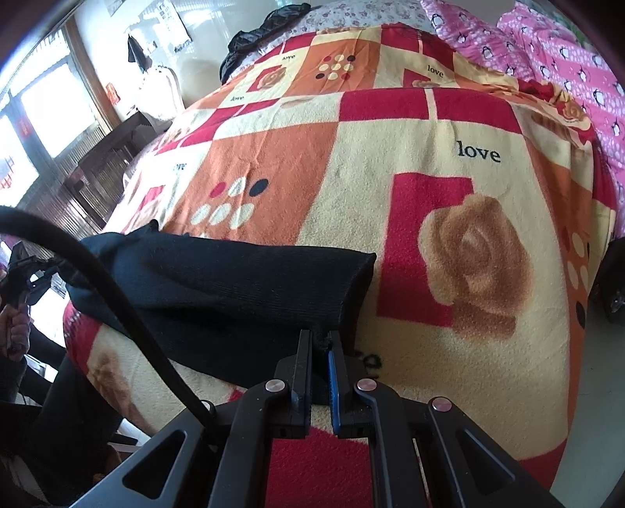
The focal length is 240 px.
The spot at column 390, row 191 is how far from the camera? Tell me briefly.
Somewhere near 21.5 cm.
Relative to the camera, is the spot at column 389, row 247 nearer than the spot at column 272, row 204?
yes
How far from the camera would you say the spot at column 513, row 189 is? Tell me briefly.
Close to 16.4 cm.
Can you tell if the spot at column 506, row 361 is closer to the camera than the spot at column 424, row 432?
no
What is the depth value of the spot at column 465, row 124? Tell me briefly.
Close to 20.7 cm.
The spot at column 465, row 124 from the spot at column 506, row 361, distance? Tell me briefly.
26.3 cm or so.
